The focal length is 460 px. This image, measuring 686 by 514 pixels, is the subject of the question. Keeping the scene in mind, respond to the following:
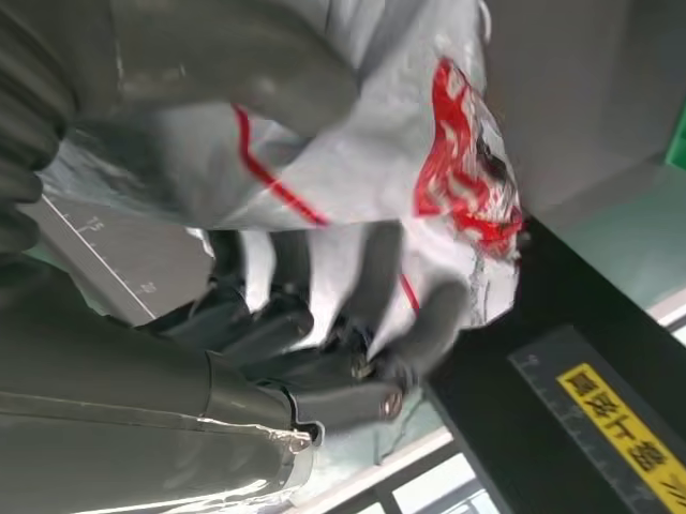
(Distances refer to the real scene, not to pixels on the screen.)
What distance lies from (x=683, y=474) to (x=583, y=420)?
0.05m

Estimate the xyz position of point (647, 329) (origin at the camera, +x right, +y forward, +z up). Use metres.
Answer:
(0.203, 0.297, -0.048)

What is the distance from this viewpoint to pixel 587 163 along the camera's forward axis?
1.181ft

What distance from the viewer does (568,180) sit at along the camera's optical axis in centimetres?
36.3

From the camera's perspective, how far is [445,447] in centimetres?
272.4

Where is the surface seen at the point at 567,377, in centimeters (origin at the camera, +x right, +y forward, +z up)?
(14.4, 28.9, -7.7)

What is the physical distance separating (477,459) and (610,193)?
0.889 ft

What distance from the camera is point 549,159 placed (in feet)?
1.11

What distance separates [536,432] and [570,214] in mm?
207

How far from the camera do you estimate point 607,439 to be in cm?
26.1

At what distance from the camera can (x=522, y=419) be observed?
0.917 ft

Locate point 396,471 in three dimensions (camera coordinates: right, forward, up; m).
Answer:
(0.313, 2.669, -1.260)

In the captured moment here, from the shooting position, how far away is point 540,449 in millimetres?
266

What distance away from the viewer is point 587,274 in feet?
1.09

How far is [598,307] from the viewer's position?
31.5cm

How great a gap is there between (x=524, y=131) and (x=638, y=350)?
162mm

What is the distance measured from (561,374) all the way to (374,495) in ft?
8.79
